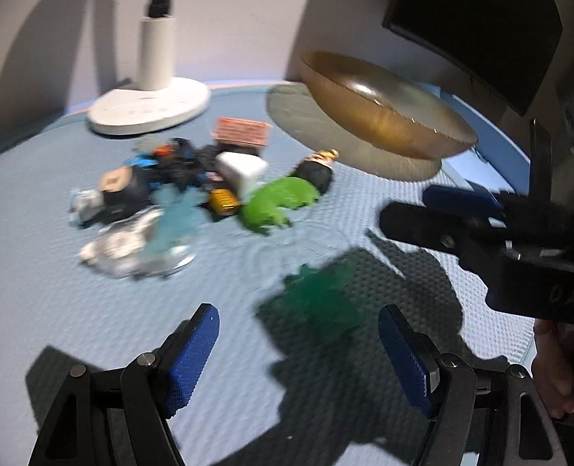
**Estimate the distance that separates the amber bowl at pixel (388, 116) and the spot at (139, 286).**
240 millimeters

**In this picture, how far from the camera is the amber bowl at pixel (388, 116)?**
209 millimeters

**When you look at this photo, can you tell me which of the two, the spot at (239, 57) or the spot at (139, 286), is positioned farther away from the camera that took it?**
the spot at (239, 57)

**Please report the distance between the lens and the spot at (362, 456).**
94 millimeters

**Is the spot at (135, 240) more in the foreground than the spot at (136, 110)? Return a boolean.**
true

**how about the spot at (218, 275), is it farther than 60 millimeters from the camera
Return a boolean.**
true

